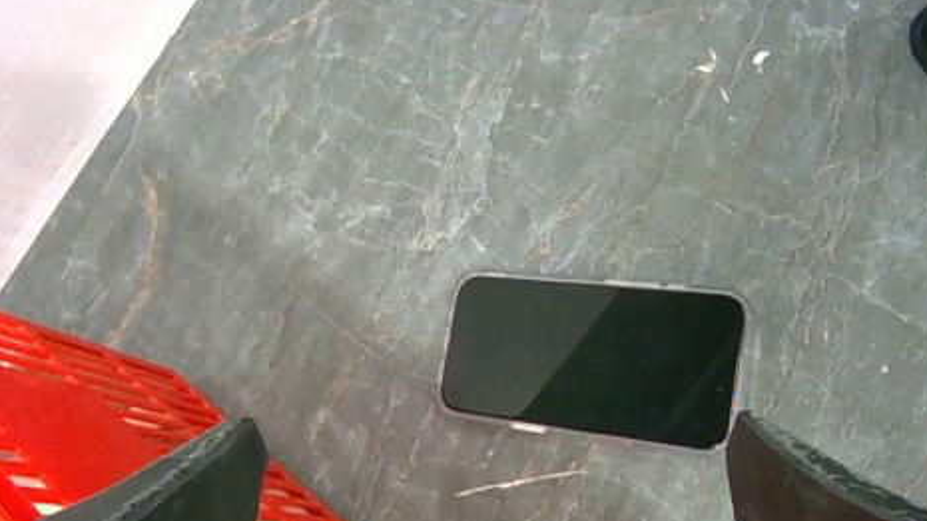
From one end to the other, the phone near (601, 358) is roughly 14 cm.
